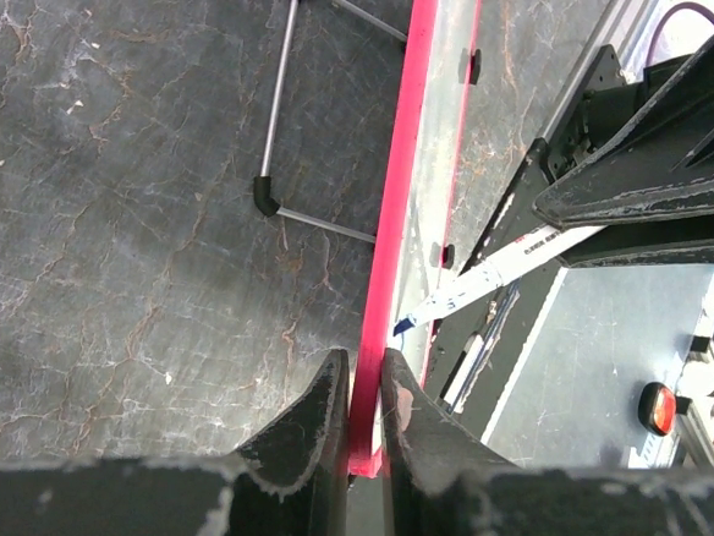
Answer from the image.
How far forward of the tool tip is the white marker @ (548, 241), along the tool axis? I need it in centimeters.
About 2.7 cm

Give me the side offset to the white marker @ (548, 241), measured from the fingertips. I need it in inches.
Right: 2.1 in

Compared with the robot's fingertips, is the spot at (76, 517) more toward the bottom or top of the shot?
Bottom

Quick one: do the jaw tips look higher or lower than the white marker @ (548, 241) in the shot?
Lower

